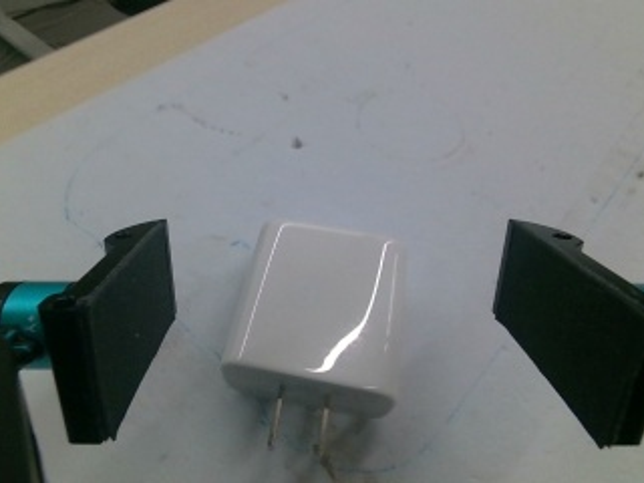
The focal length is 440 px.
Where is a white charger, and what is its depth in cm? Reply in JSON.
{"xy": [312, 347], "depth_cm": 11.6}
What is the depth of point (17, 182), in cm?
18.1
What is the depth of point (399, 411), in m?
0.131
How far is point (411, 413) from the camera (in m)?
0.131
